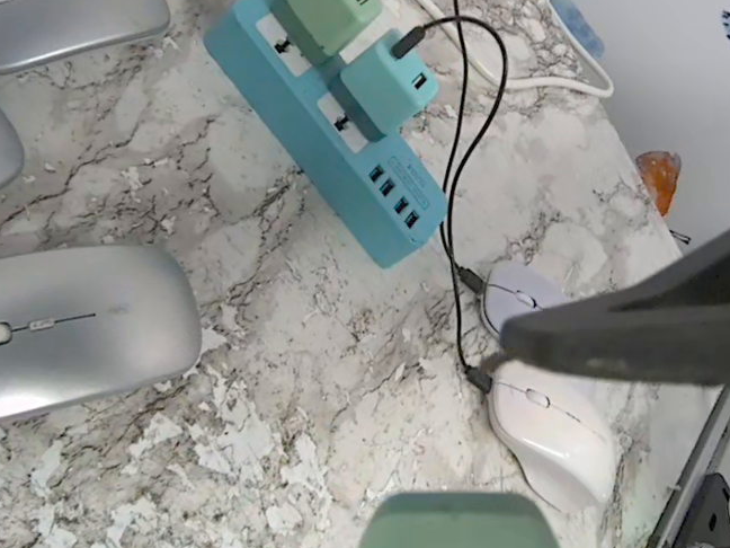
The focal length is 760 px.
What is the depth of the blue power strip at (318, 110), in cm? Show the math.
Actual size ≈ 15.8 cm
Edge pixels: (234, 5), (423, 243)
Apparent size = √((423 - 234)² + (243 - 5)²) = 304 px
Distance from the camera = focal length · actual size / apparent size = 760 · 15.8 / 304 = 39.5 cm
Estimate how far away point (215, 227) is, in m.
0.376
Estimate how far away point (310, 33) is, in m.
0.408
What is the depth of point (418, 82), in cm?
41.1
